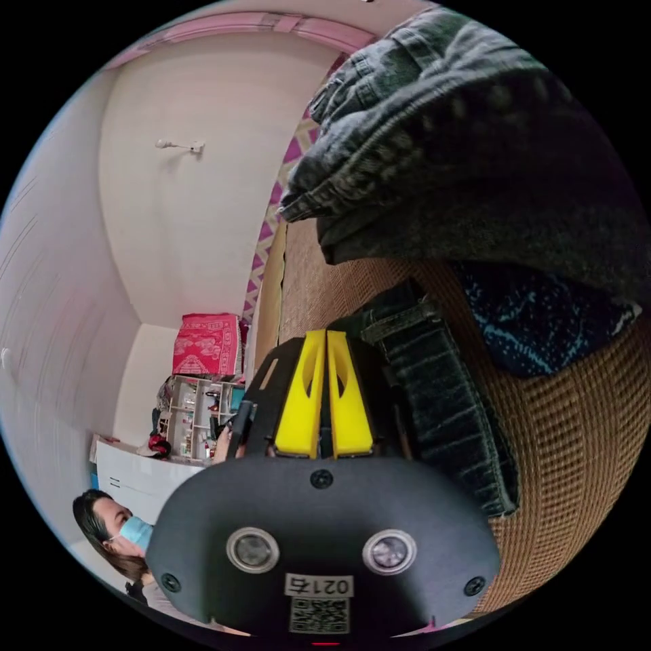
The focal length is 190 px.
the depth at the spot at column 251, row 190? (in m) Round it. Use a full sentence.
The camera sees the spot at column 251, row 190 at a depth of 1.78 m.
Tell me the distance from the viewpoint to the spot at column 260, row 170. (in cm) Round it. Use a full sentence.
The spot at column 260, row 170 sits 159 cm from the camera.
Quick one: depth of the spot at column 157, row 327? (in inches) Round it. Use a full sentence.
The z-distance from the camera to the spot at column 157, row 327 is 135 in.
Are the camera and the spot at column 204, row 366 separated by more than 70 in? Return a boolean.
true
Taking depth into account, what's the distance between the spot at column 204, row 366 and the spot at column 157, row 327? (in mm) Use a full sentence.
The spot at column 157, row 327 lies at a distance from the spot at column 204, row 366 of about 1865 mm.
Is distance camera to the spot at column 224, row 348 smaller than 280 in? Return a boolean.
true
